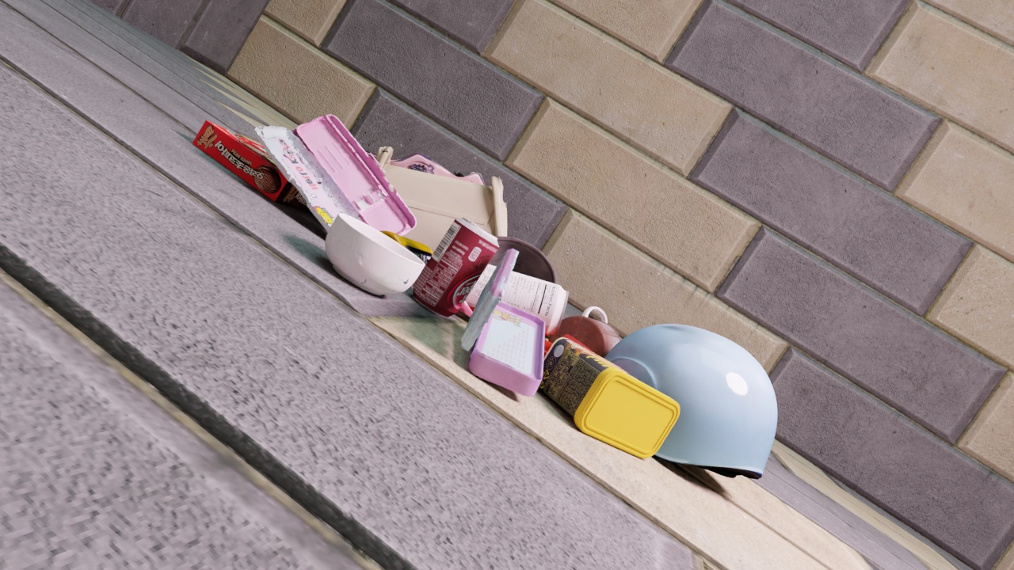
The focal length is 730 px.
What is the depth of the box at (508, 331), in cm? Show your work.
Endpoints: (511, 248), (512, 392)
Real span ≈ 15.3 cm
Apparent span = √((512 − 511)² + (392 − 248)²) = 144 px
Distance from the camera = focal length × real span ÷ apparent span = 730 × 15.3 ÷ 144 = 77.6 cm
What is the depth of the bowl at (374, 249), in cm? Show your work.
Endpoints: (327, 228), (413, 284)
Real span ≈ 10.7 cm
Apparent span = √((413 − 327)² + (284 − 228)²) = 103 px
Distance from the camera = focal length × real span ÷ apparent span = 730 × 10.7 ÷ 103 = 75.8 cm
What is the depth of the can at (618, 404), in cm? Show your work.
Endpoints: (543, 359), (667, 435)
Real span ≈ 16.0 cm
Apparent span = √((667 − 543)² + (435 − 359)²) = 145 px
Distance from the camera = focal length × real span ÷ apparent span = 730 × 16.0 ÷ 145 = 80.6 cm
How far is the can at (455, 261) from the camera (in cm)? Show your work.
Endpoints: (480, 226), (429, 309)
Real span ≈ 11.7 cm
Apparent span = √((480 − 429)² + (309 − 226)²) = 97 px
Distance from the camera = focal length × real span ÷ apparent span = 730 × 11.7 ÷ 97 = 88.1 cm
